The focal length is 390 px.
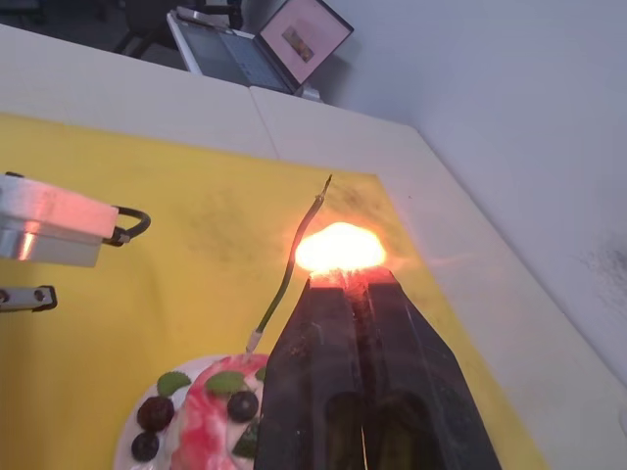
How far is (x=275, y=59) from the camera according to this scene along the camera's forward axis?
1.191 metres

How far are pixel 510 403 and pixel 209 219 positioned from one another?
1.216 ft

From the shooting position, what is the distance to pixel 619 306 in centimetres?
53.8

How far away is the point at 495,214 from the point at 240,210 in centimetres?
52.1

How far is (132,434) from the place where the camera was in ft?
0.672

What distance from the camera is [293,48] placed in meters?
1.157

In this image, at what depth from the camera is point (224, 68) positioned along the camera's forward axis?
3.338 feet

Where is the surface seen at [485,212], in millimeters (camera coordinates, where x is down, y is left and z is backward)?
(-34, -328, -726)

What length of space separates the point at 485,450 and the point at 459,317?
17.37 inches

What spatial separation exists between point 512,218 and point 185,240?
585mm

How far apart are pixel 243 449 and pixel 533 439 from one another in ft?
1.157

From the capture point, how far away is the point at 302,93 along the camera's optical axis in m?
1.102

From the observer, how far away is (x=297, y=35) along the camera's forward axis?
1.172 meters

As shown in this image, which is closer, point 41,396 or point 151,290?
point 41,396

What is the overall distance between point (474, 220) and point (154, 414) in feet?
2.013

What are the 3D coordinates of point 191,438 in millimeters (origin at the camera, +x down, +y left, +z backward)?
(95, 56, -170)

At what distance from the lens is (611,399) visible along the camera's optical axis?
487 mm

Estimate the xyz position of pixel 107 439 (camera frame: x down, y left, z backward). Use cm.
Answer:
(11.9, 11.9, -21.1)

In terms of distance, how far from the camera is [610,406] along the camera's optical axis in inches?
18.69

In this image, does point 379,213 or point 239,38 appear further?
point 239,38

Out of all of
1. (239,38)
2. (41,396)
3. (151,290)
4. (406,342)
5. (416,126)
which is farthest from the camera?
(239,38)

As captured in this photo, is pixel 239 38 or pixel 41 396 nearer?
pixel 41 396

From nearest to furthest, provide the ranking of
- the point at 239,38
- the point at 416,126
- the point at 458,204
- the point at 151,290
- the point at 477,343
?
the point at 151,290 → the point at 477,343 → the point at 458,204 → the point at 416,126 → the point at 239,38
